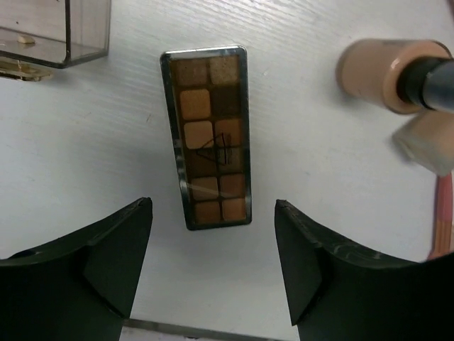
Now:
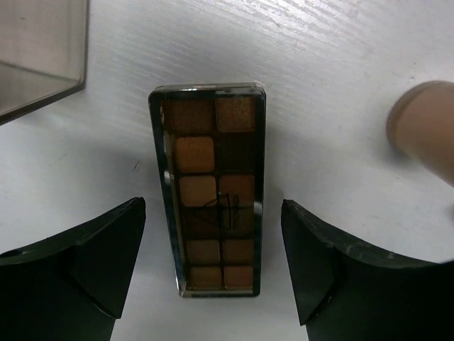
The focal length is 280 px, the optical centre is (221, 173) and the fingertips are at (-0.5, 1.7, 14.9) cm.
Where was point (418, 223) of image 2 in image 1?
[367, 153]
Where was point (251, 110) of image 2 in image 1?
[236, 66]
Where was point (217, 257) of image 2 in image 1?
[216, 193]
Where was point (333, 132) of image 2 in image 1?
[296, 82]
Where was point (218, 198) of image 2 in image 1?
[214, 138]
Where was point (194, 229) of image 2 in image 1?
[196, 169]
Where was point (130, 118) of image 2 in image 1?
[144, 79]
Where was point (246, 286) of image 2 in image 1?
[240, 217]
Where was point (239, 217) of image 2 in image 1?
[232, 153]
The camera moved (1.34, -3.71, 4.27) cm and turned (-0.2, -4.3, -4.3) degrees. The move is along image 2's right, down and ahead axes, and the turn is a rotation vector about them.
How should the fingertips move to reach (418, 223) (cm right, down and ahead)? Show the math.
In image 1: (367, 153)
Lens distortion: small
With the camera's turn undone = (367, 153) rotated by (0.2, 4.3, 4.3) degrees = (396, 163)
Parallax in y = 163 - 223 = -60 px
Pixels from centre = 163 - 173 = -10 px
Depth = (focal length * move down - pixels from centre * move ahead) / parallax = (280 * (-3.71) - (-10) * 4.27) / (-60) = (-1038.8 - (-42.7)) / (-60) = -996.1 / (-60) = 16.6 cm
Right of the camera ~ 11.9 cm
Down from the camera ~ 3.0 cm
Offset = (right, down, depth) - fingertips = (11.9, 3.0, 16.6) - (-0.5, 1.7, 14.9) = (12.4, 1.3, 1.7) cm
Between the fingers? no
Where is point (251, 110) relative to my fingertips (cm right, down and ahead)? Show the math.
In image 1: (236, 66)
Lens distortion: small
With the camera's turn undone = (236, 66) rotated by (0.2, 4.3, 4.3) degrees = (265, 66)
Parallax in y = 66 - 110 = -44 px
Pixels from centre = 66 - 173 = -107 px
Depth = (focal length * move down - pixels from centre * move ahead) / parallax = (280 * (-3.71) - (-107) * 4.27) / (-44) = (-1038.8 - (-456.89)) / (-44) = -581.91 / (-44) = 13.2 cm
Right of the camera = (x - centre x) * depth / focal length = (251 - 221) * 13.2 / 280 = 1.4 cm
Down from the camera = (y - centre y) * depth / focal length = (110 - 173) * 13.2 / 280 = -3.0 cm
Offset = (right, down, depth) - fingertips = (1.4, -3.0, 13.2) - (-0.5, 1.7, 14.9) = (1.9, -4.7, -1.7) cm
Between the fingers? no
